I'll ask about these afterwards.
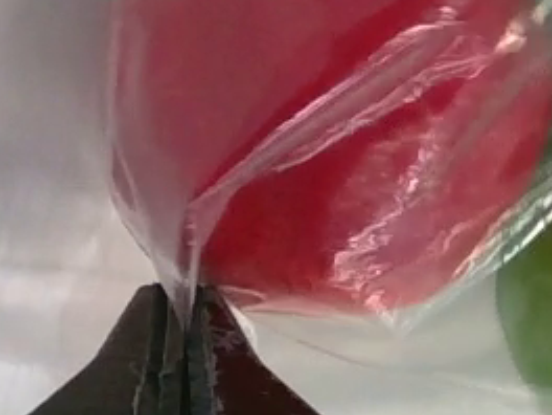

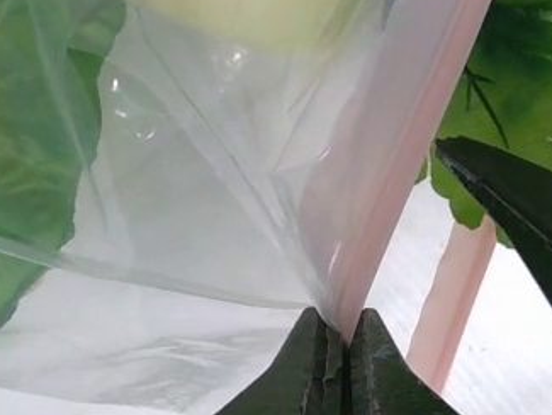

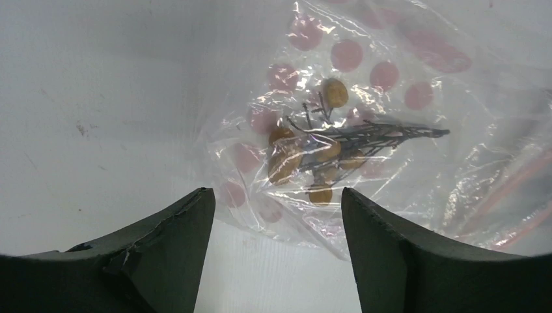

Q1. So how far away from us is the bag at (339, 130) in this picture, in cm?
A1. 27.2

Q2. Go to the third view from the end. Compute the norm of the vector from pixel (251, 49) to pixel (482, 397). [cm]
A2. 17.8

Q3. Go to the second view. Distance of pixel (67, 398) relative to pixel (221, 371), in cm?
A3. 7.3

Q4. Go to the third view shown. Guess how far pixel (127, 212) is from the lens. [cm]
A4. 28.6

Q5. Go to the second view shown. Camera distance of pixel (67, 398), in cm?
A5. 33.2

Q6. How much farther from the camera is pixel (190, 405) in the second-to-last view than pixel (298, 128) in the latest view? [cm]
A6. 6.6

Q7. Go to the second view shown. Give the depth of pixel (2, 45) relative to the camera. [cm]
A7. 26.7

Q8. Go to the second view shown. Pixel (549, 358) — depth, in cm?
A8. 31.8

